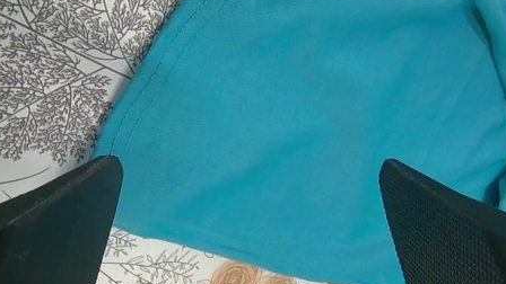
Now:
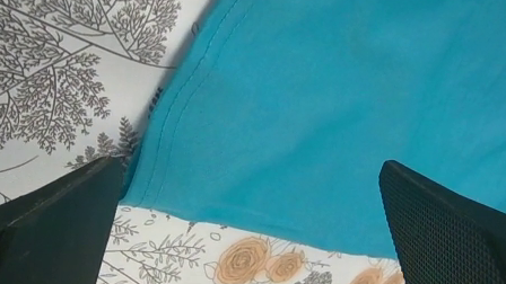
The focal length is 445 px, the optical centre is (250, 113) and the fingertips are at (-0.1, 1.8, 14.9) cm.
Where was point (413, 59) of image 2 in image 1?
[368, 85]
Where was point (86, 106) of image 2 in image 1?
[96, 123]
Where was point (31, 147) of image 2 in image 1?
[44, 158]
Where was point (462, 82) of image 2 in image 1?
[418, 112]
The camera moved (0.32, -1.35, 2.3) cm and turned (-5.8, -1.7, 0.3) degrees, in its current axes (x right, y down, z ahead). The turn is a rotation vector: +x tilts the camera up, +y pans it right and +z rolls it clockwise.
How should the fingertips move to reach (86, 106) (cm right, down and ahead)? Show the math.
Same point in image 1: (96, 123)
Lens distortion: small
Corrected for the turn = (96, 123) rotated by (5.8, 1.7, -0.3) degrees = (110, 79)
Parallax in y = 79 − 106 = -27 px
Pixels from centre = 79 − 113 = -34 px
Depth = (focal length × move down − pixels from centre × move ahead) ÷ parallax = (445 × (-1.35) − (-34) × 2.3) ÷ (-27) = (-600.75 − (-78.2)) ÷ (-27) = -522.55 ÷ (-27) = 19.4 cm
Right of the camera = (x − centre x) × depth ÷ focal length = (86 − 250) × 19.4 ÷ 445 = -7.1 cm
Down from the camera = (y − centre y) × depth ÷ focal length = (106 − 113) × 19.4 ÷ 445 = -0.3 cm
From the fingertips = (right, down, depth) − fingertips = (-7.1, -0.3, 19.4) − (-0.1, 1.8, 14.9) = (-7.0, -2.1, 4.5) cm
Between the fingers? no
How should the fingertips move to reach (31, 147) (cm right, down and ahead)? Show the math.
Same point in image 1: (44, 158)
Lens distortion: small
Corrected for the turn = (44, 158) rotated by (5.8, 1.7, -0.3) degrees = (61, 114)
Parallax in y = 114 − 147 = -33 px
Pixels from centre = 114 − 113 = 1 px
Depth = (focal length × move down − pixels from centre × move ahead) ÷ parallax = (445 × (-1.35) − 1 × 2.3) ÷ (-33) = (-600.75 − 2.3) ÷ (-33) = -603.05 ÷ (-33) = 18.3 cm
Right of the camera = (x − centre x) × depth ÷ focal length = (31 − 250) × 18.3 ÷ 445 = -9.0 cm
Down from the camera = (y − centre y) × depth ÷ focal length = (147 − 113) × 18.3 ÷ 445 = 1.4 cm
From the fingertips = (right, down, depth) − fingertips = (-9.0, 1.4, 18.3) − (-0.1, 1.8, 14.9) = (-8.9, -0.4, 3.4) cm
Between the fingers? no
